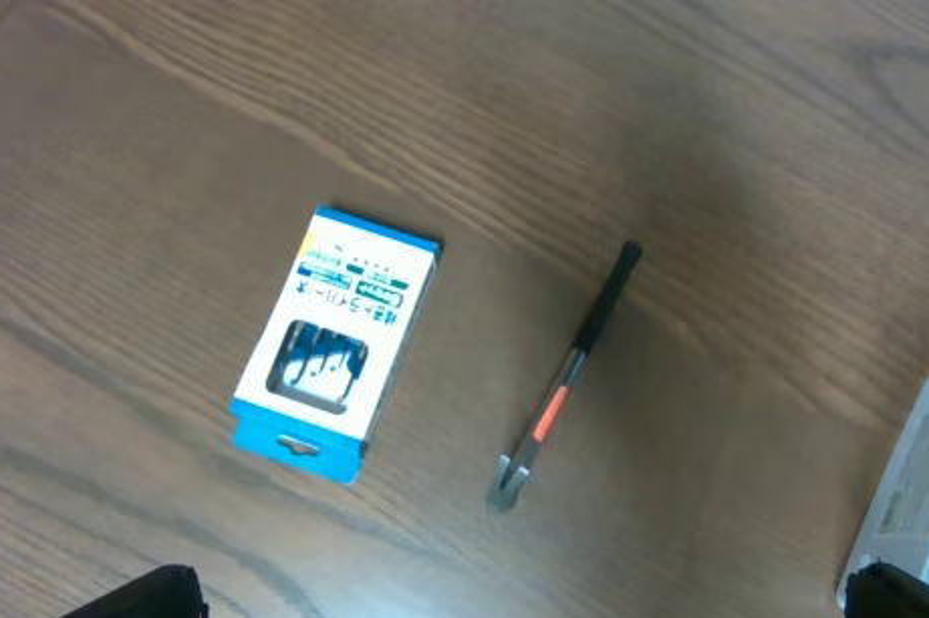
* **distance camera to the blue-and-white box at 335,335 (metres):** 0.377
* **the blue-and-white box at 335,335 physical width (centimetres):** 8.0
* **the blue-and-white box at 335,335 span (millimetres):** 149
